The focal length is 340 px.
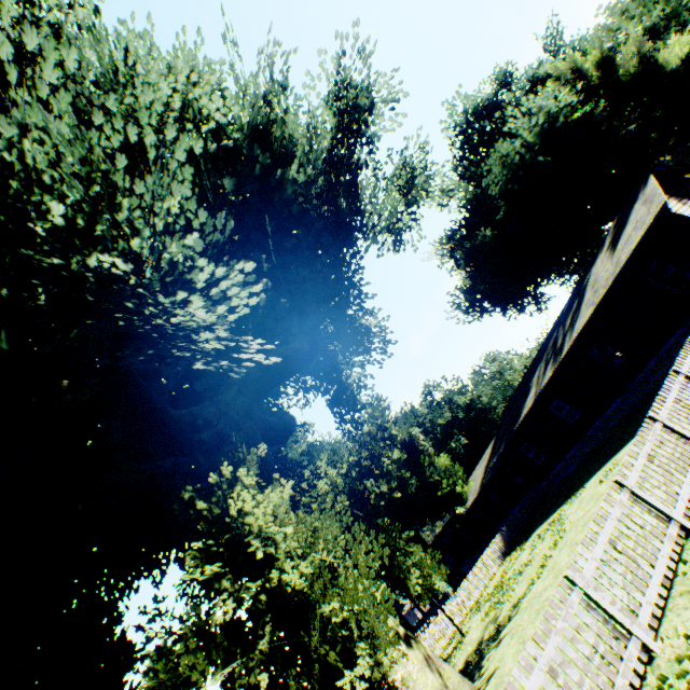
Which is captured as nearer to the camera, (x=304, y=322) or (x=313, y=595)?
(x=313, y=595)

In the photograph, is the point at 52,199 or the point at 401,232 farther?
the point at 401,232

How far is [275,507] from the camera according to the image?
8391 mm

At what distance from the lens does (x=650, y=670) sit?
15.5 feet

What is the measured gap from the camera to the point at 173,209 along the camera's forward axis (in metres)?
9.12

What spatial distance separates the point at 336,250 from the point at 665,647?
16.2 metres

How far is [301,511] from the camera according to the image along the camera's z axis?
8117 millimetres

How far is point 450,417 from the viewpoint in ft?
170

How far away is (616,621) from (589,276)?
69.4ft

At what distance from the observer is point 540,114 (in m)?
26.5

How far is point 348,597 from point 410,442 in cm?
3997

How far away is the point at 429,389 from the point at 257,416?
148 feet

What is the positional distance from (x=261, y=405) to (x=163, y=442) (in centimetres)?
456

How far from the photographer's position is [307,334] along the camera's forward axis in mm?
20062

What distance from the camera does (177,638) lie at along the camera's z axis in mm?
6348

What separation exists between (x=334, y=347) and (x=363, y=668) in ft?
77.1

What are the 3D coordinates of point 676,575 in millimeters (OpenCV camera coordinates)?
(5488, 3810, 5711)

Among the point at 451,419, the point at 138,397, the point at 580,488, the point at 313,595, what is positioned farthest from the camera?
the point at 451,419

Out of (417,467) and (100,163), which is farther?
(417,467)

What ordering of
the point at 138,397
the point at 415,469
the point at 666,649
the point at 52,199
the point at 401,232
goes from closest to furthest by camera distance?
the point at 666,649 < the point at 52,199 < the point at 138,397 < the point at 401,232 < the point at 415,469

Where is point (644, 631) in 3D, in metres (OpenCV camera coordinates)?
(4.41, 4.22, 5.08)

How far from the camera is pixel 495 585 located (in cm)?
2080

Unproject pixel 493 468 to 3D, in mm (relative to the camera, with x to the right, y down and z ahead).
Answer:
(14502, 12076, 33750)
